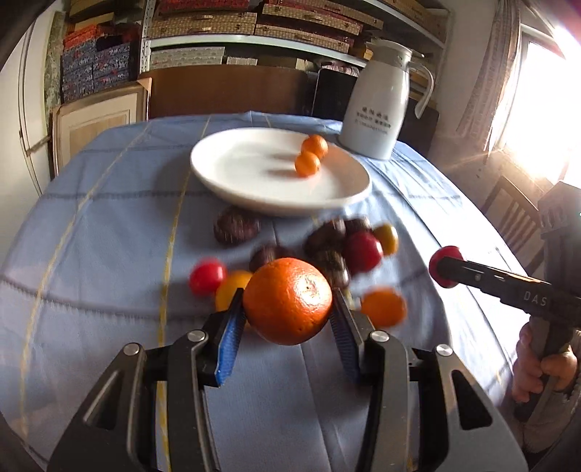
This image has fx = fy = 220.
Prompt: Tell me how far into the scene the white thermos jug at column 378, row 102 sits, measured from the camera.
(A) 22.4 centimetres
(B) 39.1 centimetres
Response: B

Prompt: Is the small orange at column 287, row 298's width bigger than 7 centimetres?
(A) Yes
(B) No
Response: B

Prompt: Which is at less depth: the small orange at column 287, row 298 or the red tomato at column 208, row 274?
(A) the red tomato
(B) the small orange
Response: B

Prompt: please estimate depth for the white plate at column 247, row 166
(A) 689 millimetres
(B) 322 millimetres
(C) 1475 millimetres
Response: B

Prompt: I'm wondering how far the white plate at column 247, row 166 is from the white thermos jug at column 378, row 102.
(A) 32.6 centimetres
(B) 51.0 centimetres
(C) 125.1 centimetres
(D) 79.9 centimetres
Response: A

